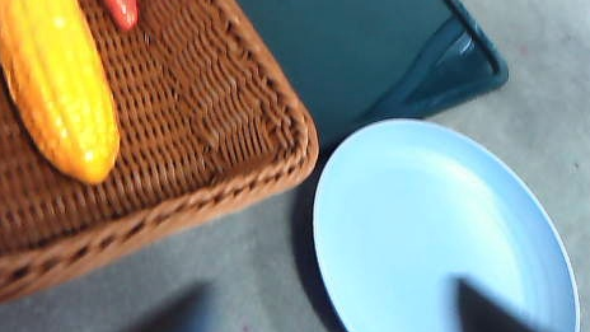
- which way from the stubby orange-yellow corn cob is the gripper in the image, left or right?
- Right
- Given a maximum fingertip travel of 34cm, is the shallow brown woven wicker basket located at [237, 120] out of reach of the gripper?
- No
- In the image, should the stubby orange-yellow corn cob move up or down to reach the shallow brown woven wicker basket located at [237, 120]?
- Down
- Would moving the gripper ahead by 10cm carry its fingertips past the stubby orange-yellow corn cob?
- No
